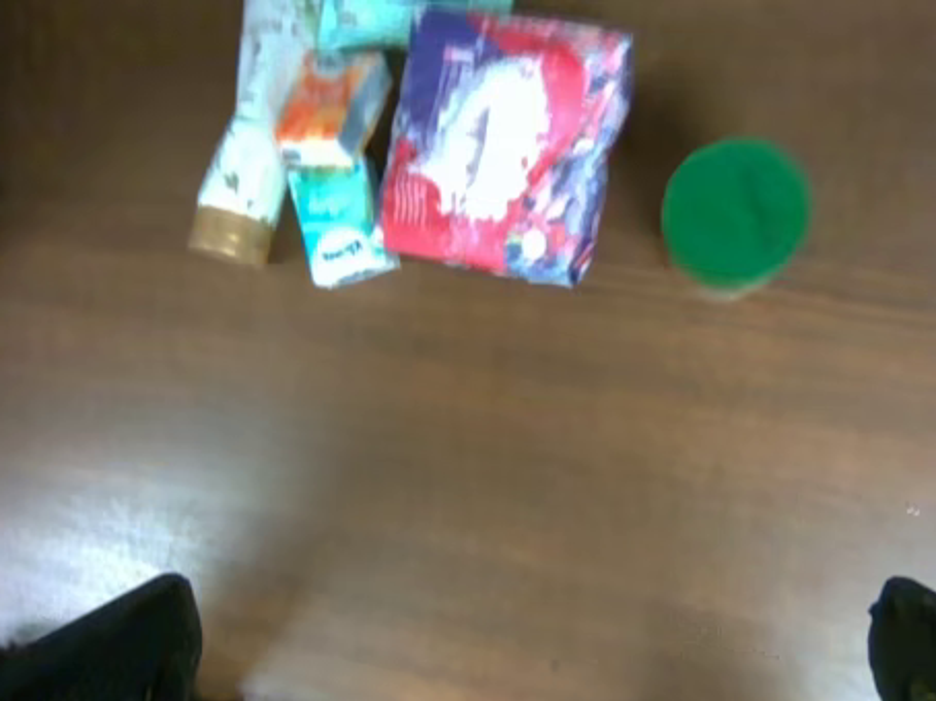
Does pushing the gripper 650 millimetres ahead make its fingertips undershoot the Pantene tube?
No.
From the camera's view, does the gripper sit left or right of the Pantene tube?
Right.
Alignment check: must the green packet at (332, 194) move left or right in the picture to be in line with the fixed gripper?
Right.
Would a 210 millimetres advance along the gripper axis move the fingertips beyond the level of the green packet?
No.
